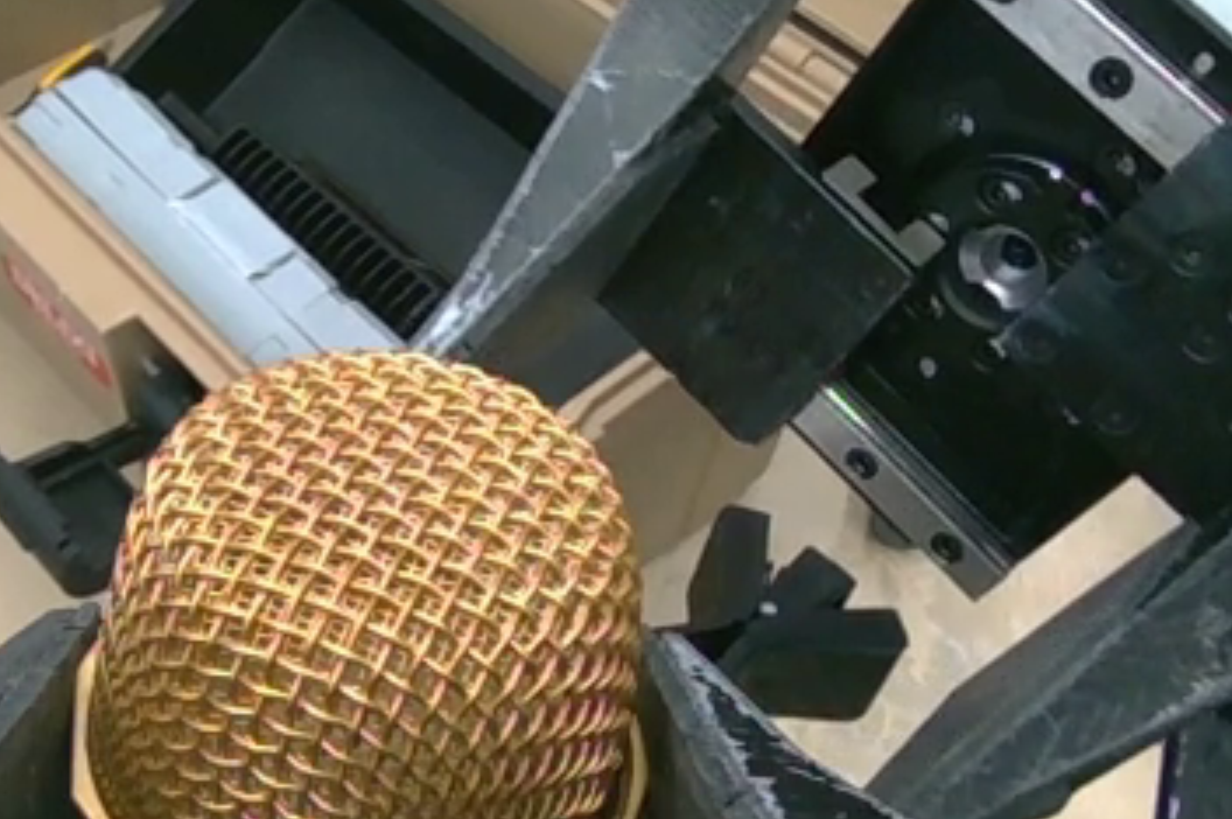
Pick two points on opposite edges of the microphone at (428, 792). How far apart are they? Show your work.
True span: about 4.5 cm
Opposite edges: (78, 799), (638, 788)
Span in pixels = sqrt((638 - 78)^2 + (799 - 788)^2) = 560 px
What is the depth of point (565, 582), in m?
0.117
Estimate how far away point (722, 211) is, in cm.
23.5
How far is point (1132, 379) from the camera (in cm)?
21.2
